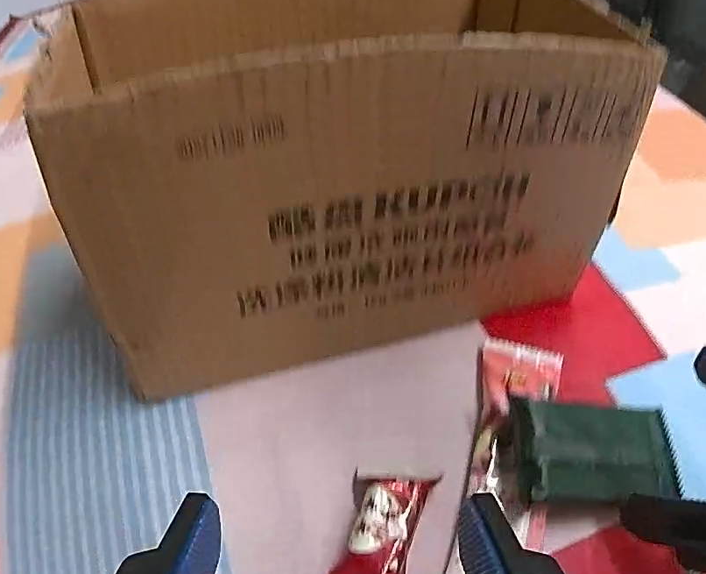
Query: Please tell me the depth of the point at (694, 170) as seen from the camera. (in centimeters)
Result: About 40.6 centimeters
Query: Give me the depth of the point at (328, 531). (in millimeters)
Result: About 192 millimeters
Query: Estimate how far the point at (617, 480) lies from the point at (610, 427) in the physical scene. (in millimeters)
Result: About 25 millimeters
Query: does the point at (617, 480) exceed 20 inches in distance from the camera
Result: No
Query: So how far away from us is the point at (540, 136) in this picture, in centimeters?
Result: About 18.7 centimeters
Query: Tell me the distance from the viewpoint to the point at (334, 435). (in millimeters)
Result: About 223 millimeters
